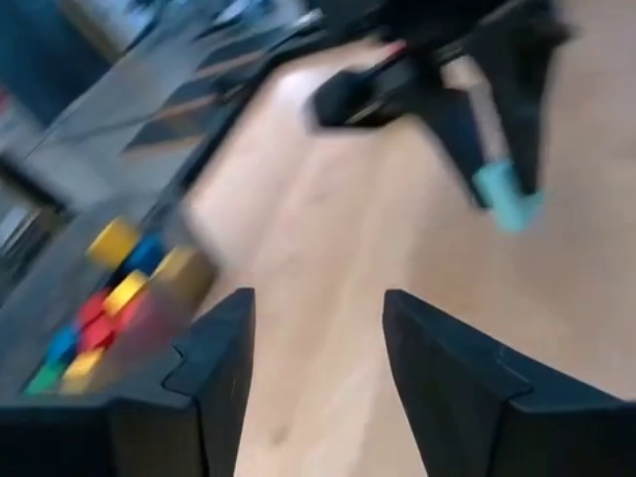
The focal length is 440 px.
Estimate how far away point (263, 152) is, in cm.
53.1
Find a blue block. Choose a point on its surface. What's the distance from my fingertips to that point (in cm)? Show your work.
Where the fingertips would meet: at (321, 315), depth ≈ 11.0 cm
Blue block: at (515, 208), depth ≈ 21.2 cm
Forward = object depth − fingertip depth = 21.2 − 11.0 = 10.2 cm
Right of the fingertips ≈ 10.4 cm
Down from the fingertips ≈ -3.4 cm
Distance = √(forward² + right² + down²) = √(10.2² + 10.4² + (-3.4)²) = 15.0 cm
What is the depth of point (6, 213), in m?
2.994
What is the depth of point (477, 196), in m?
0.217
